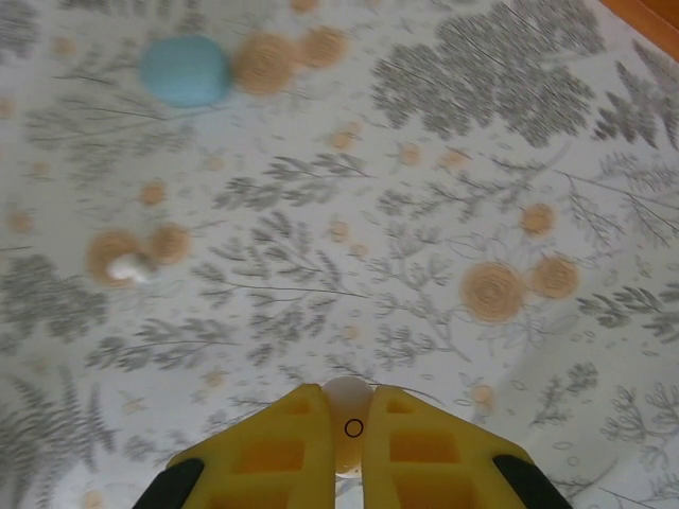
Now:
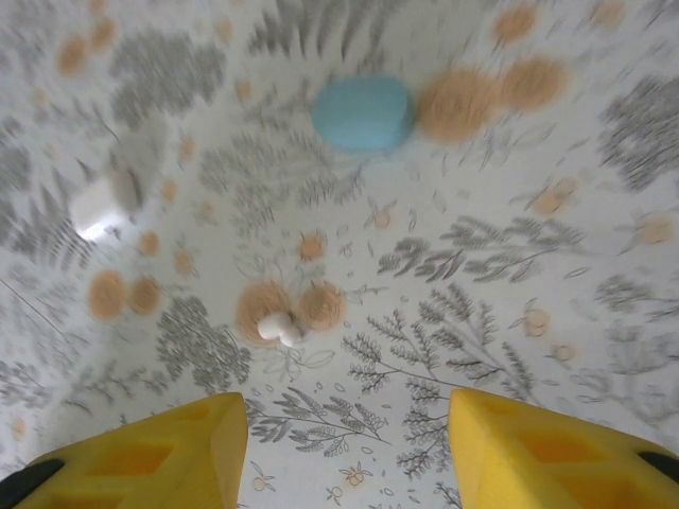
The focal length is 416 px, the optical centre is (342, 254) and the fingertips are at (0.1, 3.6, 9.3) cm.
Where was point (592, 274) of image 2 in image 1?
[373, 190]
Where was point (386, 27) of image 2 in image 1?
out of view
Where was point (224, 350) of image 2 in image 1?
[77, 299]
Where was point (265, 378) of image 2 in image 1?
[123, 315]
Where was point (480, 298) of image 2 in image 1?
[297, 219]
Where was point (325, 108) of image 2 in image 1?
[150, 66]
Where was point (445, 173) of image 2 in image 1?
[261, 121]
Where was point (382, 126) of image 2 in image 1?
[202, 82]
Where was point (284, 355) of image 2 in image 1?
[139, 292]
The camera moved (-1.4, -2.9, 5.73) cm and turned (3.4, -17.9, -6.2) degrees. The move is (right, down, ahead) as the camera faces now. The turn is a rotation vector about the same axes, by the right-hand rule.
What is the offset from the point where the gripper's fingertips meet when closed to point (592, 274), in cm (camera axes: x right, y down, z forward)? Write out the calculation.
In image 1: (373, 190)
Lens distortion: small
With the camera's turn undone = (373, 190) rotated by (-3.4, 17.9, 6.2) degrees = (517, 223)
Shift in x = 517 − 592 = -75 px
Pixels from centre = 517 − 342 = 175 px
Depth = (focal length × move right − pixels from centre × move ahead) / shift = (416 × (-1.4) − 175 × 5.73) / (-75) = (-582.4 − 1002.75) / (-75) = -1585.15 / (-75) = 21.1 cm
Right of the camera = (x − centre x) × depth / focal length = (592 − 342) × 21.1 / 416 = 12.7 cm
Down from the camera = (y − centre y) × depth / focal length = (274 − 254) × 21.1 / 416 = 1.0 cm
From the fingertips = (right, down, depth) − fingertips = (12.7, 1.0, 21.1) − (0.1, 3.6, 9.3) = (12.6, -2.6, 11.8) cm
Between the fingers? no
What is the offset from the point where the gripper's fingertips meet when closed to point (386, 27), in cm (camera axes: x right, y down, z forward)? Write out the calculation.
In image 1: out of view, so can't triangulate
Depth ≈ 26.5 cm
Right of the camera = (x − centre x) × depth / focal length = (386 − 342) × 26.5 / 416 = 2.8 cm
Down from the camera = (y − centre y) × depth / focal length = (27 − 254) × 26.5 / 416 = -14.5 cm
From the fingertips = (right, down, depth) − fingertips = (2.8, -14.5, 26.5) − (0.1, 3.6, 9.3) = (2.7, -18.1, 17.2) cm
Between the fingers? no
